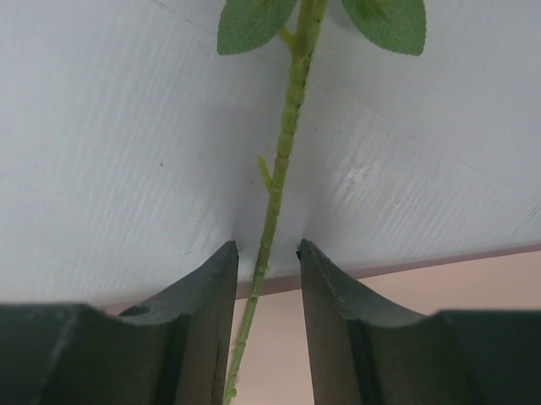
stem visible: Y.
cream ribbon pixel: Can't see any cream ribbon.
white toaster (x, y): No white toaster visible.
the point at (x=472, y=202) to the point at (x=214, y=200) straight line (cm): 11.0
